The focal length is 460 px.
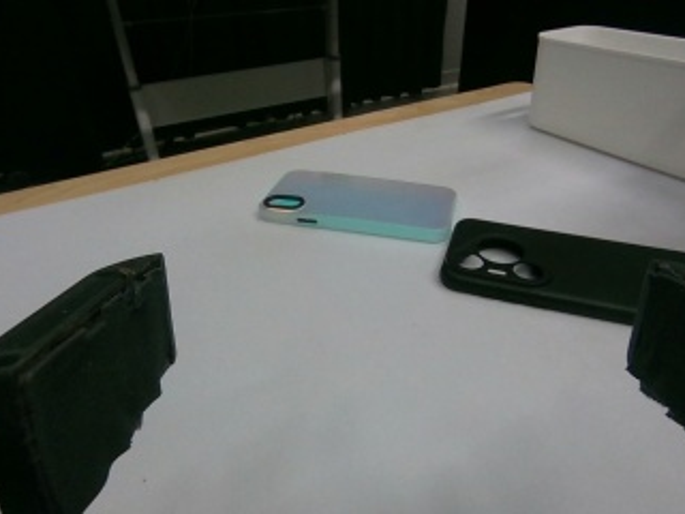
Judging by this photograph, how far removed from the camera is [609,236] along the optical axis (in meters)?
0.323

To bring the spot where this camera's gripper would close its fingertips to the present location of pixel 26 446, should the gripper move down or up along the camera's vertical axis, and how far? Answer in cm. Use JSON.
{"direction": "down", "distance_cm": 1.8}

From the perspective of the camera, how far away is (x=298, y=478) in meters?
0.184

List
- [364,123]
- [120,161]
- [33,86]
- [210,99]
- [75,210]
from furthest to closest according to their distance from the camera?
[120,161] > [210,99] > [33,86] > [364,123] > [75,210]

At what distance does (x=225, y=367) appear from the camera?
9.21 inches

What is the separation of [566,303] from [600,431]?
79mm

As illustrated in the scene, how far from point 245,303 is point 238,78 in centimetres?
162.7

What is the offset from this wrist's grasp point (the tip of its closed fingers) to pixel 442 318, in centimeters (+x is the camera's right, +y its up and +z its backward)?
(4.2, -2.8, -14.7)

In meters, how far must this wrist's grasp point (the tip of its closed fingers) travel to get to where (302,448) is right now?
0.116

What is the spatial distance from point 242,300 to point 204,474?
10.9 centimetres

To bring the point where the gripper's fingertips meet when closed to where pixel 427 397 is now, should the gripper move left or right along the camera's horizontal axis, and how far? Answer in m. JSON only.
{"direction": "right", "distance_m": 0.026}

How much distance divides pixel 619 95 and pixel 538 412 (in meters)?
0.338

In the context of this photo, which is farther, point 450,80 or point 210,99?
point 450,80

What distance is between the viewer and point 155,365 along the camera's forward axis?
3.48 inches

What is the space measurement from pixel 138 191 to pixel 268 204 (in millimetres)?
129

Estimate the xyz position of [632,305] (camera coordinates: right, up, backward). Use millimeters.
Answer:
(160, -27, -250)

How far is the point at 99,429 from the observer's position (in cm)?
7.3

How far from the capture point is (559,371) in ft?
0.735

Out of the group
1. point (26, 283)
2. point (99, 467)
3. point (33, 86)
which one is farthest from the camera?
point (33, 86)

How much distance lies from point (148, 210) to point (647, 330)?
0.361 meters

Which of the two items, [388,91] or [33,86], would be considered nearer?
[33,86]

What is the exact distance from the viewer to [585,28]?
48.9cm

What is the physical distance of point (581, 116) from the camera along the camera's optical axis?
1.464ft

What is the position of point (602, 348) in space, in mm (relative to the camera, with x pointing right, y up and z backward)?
(135, -47, -236)

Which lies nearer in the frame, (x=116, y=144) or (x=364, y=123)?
(x=364, y=123)

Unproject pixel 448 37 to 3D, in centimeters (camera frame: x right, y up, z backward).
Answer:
(60.0, 124.0, -259.1)

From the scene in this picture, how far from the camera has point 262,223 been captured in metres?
0.351
